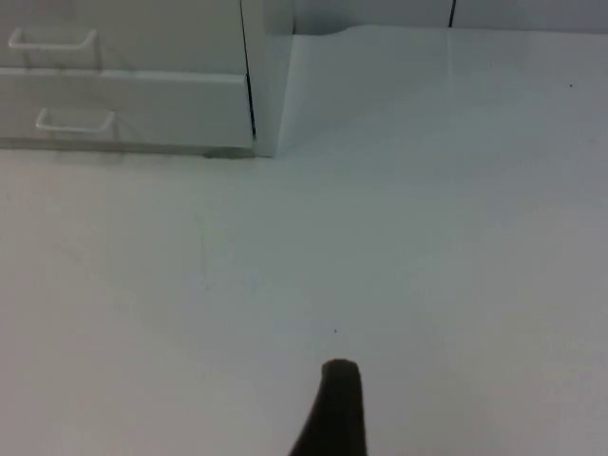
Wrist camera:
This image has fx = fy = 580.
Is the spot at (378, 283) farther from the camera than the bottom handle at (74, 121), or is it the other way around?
The bottom handle at (74, 121)

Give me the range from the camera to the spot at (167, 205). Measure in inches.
21.2in

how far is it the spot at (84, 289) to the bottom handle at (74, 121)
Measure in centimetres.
17.5cm

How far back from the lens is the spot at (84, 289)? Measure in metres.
0.481m

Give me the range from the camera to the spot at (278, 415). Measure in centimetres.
40.8cm

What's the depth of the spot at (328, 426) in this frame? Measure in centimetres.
9.0cm

